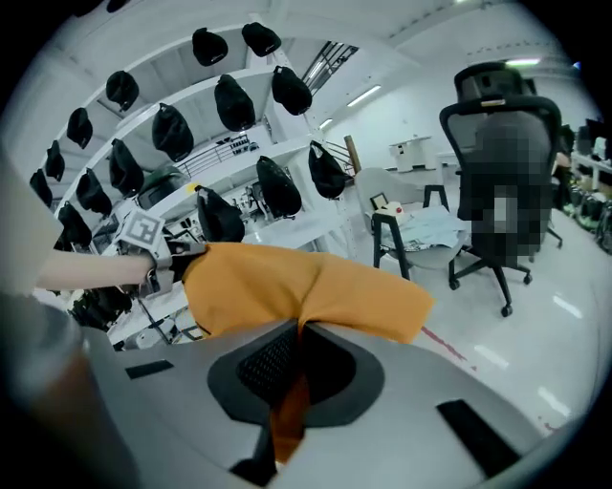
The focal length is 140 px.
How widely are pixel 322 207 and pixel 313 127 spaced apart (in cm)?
64.6

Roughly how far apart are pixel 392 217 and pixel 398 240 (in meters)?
0.091

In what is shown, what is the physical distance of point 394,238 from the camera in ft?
1.640

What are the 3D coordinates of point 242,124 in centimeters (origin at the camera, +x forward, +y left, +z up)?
(43.3, 23.0, 48.0)

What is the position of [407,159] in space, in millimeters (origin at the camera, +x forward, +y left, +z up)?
(2932, -2771, 2327)

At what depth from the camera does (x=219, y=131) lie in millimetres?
782

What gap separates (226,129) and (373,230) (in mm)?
1200

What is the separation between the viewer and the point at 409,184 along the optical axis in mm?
699

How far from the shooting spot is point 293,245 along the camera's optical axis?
0.672 meters

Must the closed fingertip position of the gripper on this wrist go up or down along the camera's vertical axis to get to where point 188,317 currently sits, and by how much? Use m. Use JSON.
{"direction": "down", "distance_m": 0.419}

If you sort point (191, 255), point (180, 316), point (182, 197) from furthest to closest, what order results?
point (180, 316)
point (182, 197)
point (191, 255)

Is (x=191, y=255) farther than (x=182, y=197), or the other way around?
(x=182, y=197)

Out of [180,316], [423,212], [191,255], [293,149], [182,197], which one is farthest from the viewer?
[180,316]

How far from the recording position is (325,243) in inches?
49.60

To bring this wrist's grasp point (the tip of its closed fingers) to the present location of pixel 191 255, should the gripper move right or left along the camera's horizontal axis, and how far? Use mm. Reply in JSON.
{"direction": "left", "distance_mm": 217}

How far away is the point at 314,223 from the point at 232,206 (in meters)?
0.433

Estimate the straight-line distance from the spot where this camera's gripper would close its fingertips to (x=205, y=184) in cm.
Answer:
57.6

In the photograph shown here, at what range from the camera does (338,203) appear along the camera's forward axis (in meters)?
0.697

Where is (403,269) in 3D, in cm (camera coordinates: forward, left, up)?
(52.1, -41.6, -8.8)

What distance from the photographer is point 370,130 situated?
3.160m

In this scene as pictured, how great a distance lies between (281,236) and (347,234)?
1.189ft

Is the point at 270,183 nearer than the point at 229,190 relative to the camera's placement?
Yes

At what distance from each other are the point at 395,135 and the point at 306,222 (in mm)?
4165

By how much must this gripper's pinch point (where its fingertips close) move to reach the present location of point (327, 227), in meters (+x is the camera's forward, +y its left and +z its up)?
(0.610, -0.135, 0.158)

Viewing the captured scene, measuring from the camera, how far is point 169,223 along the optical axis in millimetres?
843

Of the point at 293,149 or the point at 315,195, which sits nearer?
the point at 293,149

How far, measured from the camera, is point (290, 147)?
531 mm
